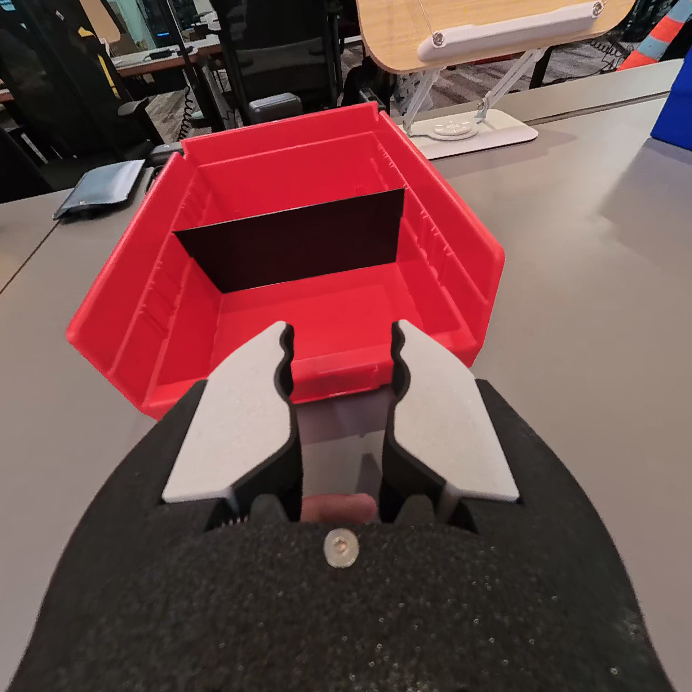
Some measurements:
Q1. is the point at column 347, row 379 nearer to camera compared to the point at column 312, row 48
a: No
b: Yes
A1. b

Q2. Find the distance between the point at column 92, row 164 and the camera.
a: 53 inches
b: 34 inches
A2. a

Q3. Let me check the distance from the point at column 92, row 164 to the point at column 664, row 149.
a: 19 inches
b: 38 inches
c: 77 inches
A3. c

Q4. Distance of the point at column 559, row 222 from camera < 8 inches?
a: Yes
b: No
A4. b

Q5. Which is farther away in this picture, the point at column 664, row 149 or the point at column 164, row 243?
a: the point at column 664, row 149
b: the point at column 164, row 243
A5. a

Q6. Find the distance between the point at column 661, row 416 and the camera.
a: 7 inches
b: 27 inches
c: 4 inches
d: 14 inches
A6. a

